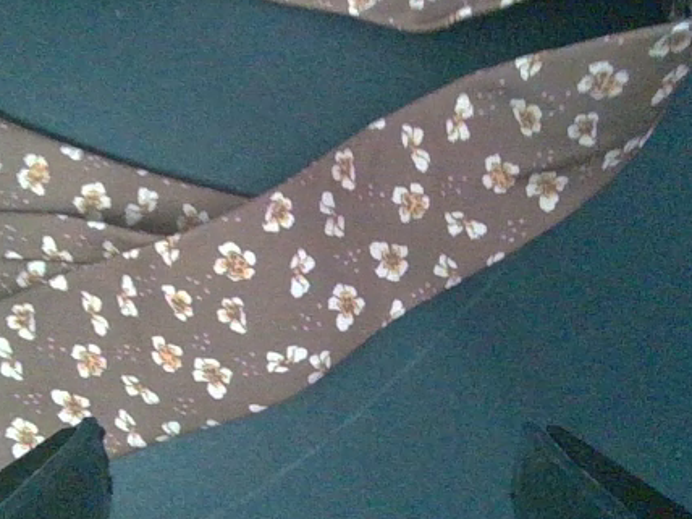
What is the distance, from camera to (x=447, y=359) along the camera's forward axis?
0.20m

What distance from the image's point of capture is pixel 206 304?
0.17 m

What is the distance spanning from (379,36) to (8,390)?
15.8 cm

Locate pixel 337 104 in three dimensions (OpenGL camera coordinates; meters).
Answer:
(-0.003, 0.046, -0.187)

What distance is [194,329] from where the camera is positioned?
0.573 ft

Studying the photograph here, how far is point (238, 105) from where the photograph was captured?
7.34 inches

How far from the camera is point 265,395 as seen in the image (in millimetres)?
183

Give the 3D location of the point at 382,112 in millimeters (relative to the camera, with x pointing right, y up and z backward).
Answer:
(11, 44, -188)

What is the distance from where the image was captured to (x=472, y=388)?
0.20 m

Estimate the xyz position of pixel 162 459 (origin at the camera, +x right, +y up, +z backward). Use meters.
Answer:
(-0.058, -0.064, -0.199)

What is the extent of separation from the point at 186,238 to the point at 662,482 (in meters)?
0.16

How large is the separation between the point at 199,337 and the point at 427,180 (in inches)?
3.08

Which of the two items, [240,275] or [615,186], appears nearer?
[240,275]

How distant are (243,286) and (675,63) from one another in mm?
120

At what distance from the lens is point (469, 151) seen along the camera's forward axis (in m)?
0.18

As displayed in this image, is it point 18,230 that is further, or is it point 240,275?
point 18,230

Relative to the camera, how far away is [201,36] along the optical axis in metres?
0.18

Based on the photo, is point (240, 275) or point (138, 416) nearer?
point (240, 275)

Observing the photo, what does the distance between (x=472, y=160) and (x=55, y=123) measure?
126 mm

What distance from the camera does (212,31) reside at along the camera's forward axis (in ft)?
0.60

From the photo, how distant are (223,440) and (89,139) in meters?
0.10
